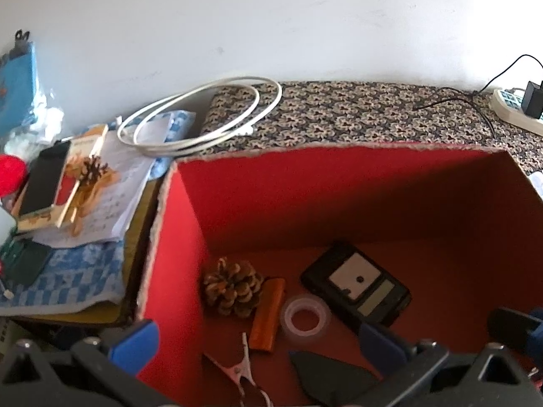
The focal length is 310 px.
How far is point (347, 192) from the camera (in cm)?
25.5
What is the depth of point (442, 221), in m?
0.29
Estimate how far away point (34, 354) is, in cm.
7.0
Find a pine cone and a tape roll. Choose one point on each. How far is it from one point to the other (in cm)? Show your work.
Pine cone: pixel (232, 287), depth ≈ 26.4 cm
Tape roll: pixel (302, 302), depth ≈ 27.2 cm
Gap across the image ≈ 6.3 cm
Depth gap = 27.2 − 26.4 = 0.8 cm
Straight-line distance = √(gap across the image² + depth gap²) = √(6.3² + 0.8²) = 6.4 cm
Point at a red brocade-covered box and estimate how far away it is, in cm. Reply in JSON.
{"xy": [453, 221], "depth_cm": 28.8}
